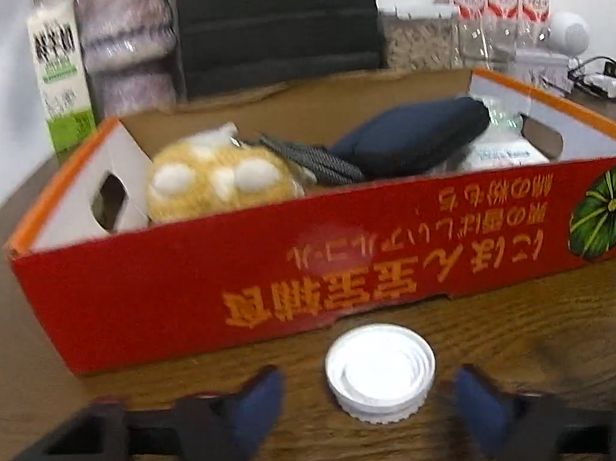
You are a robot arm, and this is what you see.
In three-dimensional space, how far apart are the white bottle cap at (379, 380) and the red cardboard box at (313, 282)? Answer: approx. 0.049 m
How far apart, point to point, are the dark blue pouch at (408, 136) and the yellow plush toy at (218, 180)? Answer: approx. 0.113 m
Figure out whether the red cardboard box or the yellow plush toy is nearer the camera. Answer: the red cardboard box
Quick one: is the white bottle cap under 0.02 m wide? Answer: no
how far away is the dark blue pouch from the camera in this shot Answer: approx. 0.231 m
